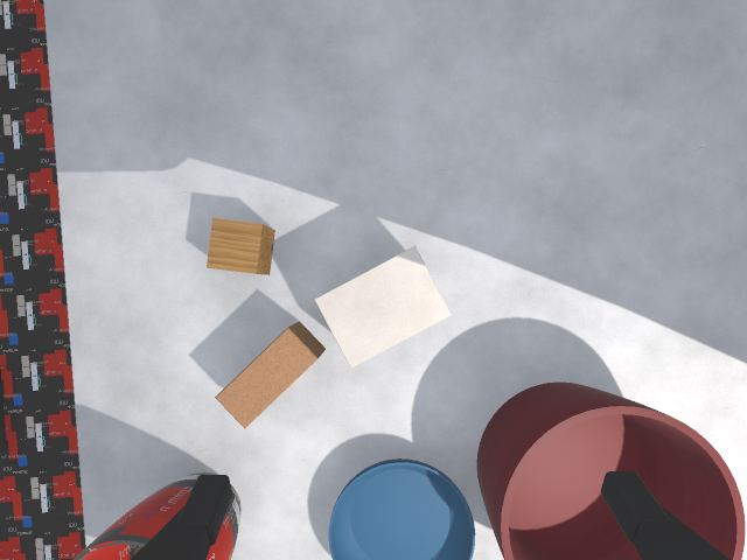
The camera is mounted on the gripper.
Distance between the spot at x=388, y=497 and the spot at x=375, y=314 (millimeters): 142 millimetres
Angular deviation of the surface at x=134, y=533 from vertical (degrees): 0°
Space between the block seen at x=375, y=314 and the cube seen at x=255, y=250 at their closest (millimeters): 44 millimetres
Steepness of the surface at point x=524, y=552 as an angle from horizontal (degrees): 85°
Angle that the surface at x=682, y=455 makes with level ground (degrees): 87°
